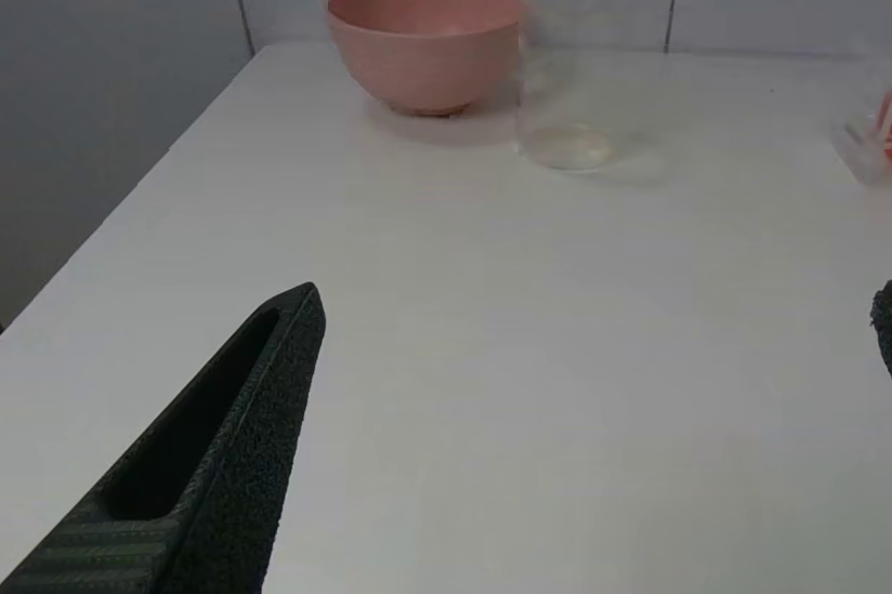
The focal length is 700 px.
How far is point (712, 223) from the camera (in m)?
0.44
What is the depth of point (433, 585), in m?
0.26
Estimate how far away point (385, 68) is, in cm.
49.6
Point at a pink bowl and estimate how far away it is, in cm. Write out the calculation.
Location: (396, 40)
Endpoints: (339, 47), (517, 47)
Size in pixels = 517 - 339 = 178 px
Physical size ≈ 12.8 cm
Distance from the camera = focal length * physical size / size in pixels = 700 * 12.8 / 178 = 50.3 cm
